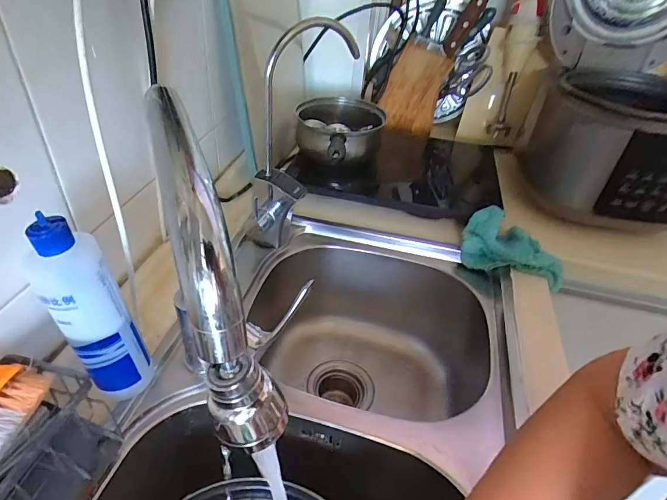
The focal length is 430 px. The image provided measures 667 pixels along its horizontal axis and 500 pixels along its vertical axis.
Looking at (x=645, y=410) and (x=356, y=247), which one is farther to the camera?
(x=356, y=247)

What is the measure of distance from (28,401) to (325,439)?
0.299 meters

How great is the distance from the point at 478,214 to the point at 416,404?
317 millimetres

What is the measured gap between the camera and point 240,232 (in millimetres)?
633

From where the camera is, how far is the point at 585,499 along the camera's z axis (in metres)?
0.333

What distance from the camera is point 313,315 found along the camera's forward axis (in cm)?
77.8

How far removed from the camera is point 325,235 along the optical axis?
717 mm

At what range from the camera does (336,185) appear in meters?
0.807

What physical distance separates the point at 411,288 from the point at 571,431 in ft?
1.290

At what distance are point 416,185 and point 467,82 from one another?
0.246 meters

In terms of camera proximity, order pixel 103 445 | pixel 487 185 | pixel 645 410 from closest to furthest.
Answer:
pixel 645 410, pixel 103 445, pixel 487 185

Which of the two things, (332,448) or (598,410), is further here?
(332,448)

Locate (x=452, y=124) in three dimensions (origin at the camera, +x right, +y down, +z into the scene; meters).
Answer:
(0.289, -0.307, 1.075)

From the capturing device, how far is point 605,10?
821 mm

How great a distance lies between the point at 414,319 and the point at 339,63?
62.4cm

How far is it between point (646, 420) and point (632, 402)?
0.013 metres

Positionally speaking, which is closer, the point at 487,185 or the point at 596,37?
the point at 596,37

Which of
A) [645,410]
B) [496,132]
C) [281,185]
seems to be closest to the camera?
[645,410]

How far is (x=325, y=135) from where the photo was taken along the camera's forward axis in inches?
28.91

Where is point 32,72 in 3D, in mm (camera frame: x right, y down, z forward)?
(-257, -151, 343)

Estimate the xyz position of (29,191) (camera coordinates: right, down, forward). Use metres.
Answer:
(-0.267, -0.051, 0.353)

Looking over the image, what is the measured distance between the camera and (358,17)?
878 millimetres

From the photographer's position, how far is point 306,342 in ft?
2.544
